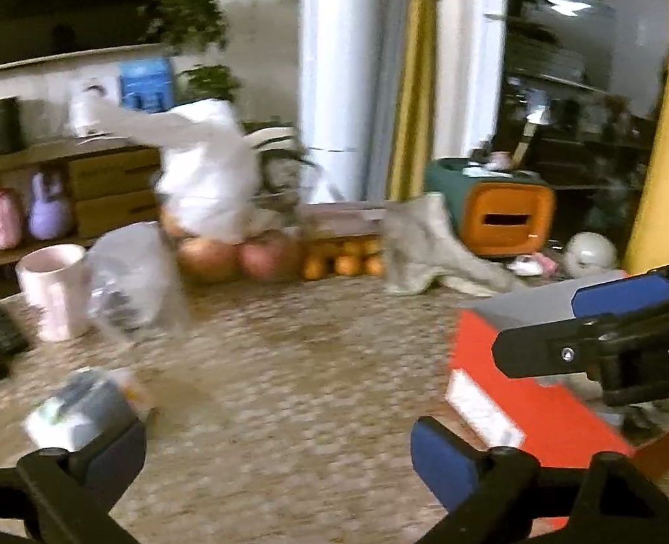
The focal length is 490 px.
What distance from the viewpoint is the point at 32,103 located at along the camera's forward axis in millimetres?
1566

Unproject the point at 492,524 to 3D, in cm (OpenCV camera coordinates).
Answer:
(2.7, 4.0, 6.8)

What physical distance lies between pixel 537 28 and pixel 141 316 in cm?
268.4

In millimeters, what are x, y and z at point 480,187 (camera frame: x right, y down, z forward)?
(226, -130, 722)

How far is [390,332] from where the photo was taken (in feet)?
1.928

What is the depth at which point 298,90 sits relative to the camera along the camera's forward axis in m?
1.964

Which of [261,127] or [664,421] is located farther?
[261,127]

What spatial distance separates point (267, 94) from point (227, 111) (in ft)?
4.999

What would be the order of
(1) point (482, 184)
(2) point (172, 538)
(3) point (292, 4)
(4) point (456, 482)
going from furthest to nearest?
(3) point (292, 4), (1) point (482, 184), (2) point (172, 538), (4) point (456, 482)

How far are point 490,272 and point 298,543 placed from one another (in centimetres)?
49.9

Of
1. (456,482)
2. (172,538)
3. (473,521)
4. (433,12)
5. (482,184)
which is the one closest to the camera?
(473,521)

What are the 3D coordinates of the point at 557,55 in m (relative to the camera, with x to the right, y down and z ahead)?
(1.194, -1.145, 2.197)

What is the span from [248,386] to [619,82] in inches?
136.28

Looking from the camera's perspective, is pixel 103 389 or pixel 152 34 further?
pixel 152 34

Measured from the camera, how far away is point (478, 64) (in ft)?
5.456

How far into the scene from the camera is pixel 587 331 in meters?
0.145

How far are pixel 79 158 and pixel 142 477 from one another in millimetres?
1430

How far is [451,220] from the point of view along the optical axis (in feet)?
2.475

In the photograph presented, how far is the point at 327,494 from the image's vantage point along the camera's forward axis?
1.195 feet

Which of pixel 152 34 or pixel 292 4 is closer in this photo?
pixel 152 34

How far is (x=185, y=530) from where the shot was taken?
12.44 inches

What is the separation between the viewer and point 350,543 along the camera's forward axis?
32.2 cm

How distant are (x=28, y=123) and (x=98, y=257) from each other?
1.513 m
